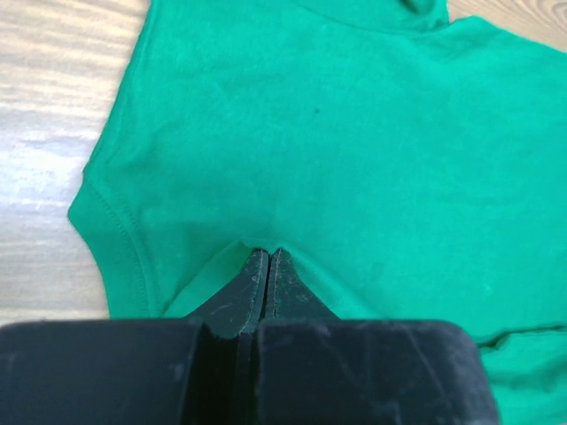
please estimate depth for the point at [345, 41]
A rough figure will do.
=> 0.23 m
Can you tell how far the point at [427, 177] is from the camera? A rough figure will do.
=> 0.26 m
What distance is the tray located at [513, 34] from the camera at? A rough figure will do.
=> not in this picture
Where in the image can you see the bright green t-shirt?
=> [353, 134]
